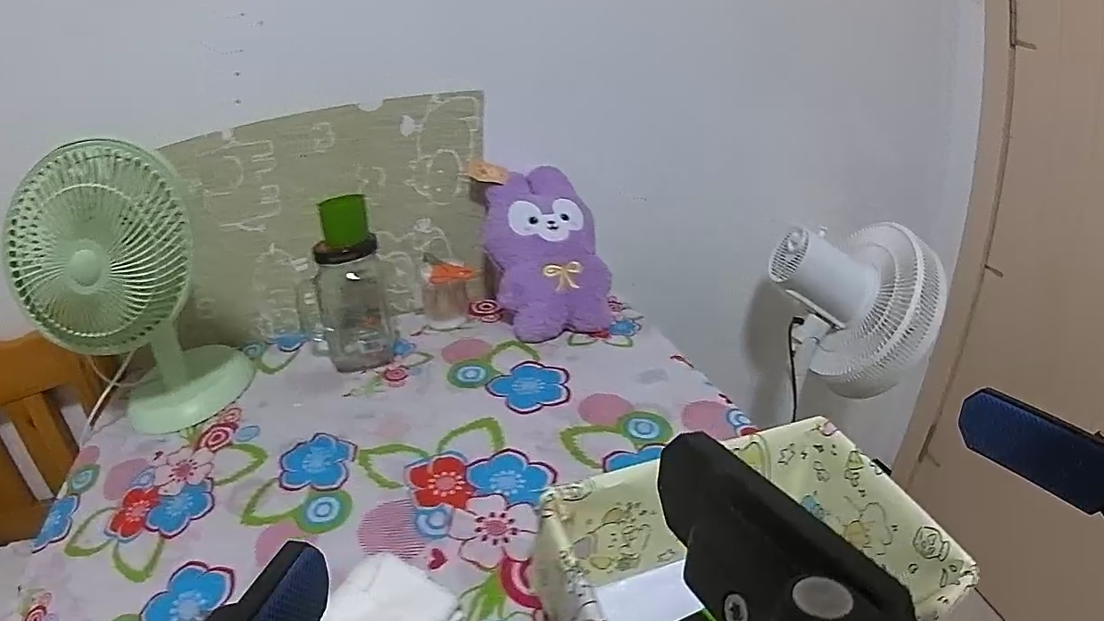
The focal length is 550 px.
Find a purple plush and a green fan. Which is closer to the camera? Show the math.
Purple plush: at (538, 235), depth ~ 61.8 cm
Green fan: at (97, 251), depth ~ 34.5 cm
Depths: 34.5 < 61.8
Closer: green fan
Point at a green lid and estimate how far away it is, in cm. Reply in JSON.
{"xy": [345, 215], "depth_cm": 51.4}
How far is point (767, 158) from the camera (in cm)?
77.5
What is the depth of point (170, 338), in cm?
51.5
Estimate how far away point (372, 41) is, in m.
0.532
